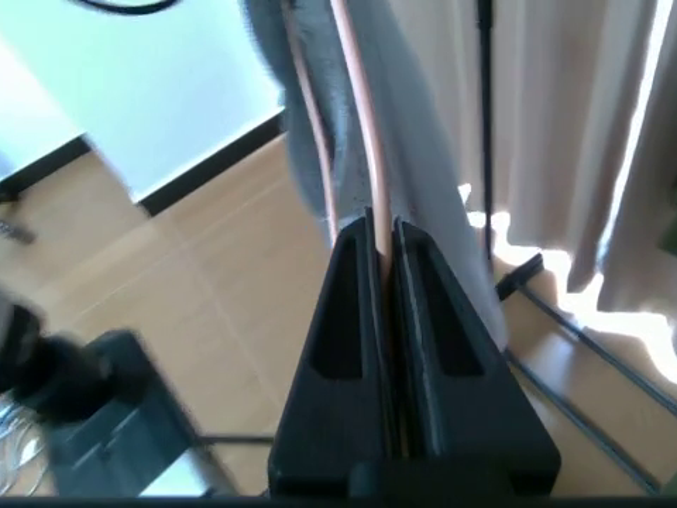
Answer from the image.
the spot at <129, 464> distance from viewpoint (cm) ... 46
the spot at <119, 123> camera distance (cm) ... 161
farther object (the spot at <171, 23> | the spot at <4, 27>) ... spot at <171, 23>
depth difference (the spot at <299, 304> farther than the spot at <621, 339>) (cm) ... 37
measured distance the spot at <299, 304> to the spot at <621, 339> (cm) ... 84
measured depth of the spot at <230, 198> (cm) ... 177
